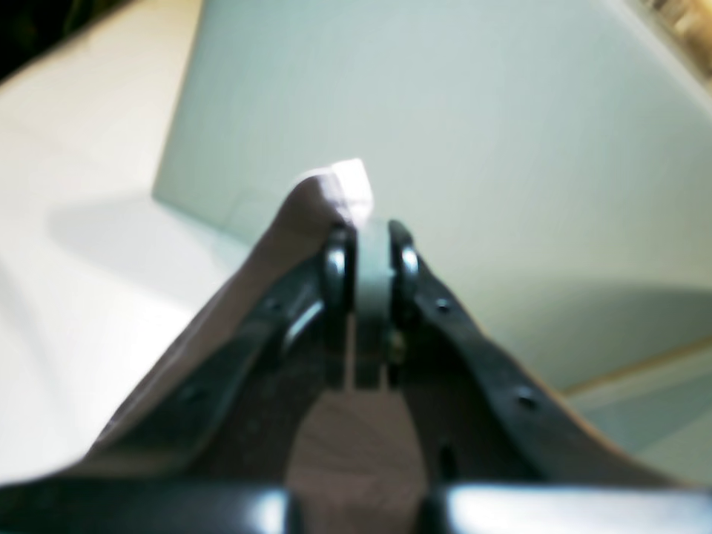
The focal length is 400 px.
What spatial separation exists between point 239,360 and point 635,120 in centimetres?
48.0

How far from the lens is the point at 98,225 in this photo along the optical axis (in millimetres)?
503

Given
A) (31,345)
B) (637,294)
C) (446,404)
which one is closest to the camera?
(446,404)

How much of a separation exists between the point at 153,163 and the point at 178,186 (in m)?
0.095

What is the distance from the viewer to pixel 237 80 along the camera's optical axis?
0.441 metres

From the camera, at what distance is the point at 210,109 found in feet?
1.547

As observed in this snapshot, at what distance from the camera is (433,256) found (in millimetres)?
553

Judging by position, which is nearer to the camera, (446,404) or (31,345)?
(446,404)

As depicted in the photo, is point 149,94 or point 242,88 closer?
point 242,88

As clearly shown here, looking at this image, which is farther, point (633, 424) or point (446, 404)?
point (633, 424)

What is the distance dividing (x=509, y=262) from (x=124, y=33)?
81.0 cm

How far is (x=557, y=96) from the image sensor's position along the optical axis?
1.301 feet

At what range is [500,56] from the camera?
1.245 feet

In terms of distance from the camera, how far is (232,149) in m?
0.498

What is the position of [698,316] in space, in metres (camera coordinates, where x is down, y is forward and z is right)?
(0.069, 0.551, 0.477)

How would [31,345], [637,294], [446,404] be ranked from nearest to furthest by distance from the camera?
1. [446,404]
2. [31,345]
3. [637,294]

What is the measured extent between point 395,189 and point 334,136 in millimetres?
96

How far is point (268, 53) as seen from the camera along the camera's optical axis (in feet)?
1.341

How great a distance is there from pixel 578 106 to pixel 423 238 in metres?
0.224

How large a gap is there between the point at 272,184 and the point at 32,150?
31.7cm

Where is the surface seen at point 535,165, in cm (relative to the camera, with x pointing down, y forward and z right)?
(-11.3, 44.5, 19.9)

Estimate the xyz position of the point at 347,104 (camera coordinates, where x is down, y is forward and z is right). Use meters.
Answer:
(-0.172, 0.429, -0.009)

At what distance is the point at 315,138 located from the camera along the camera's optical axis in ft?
1.532
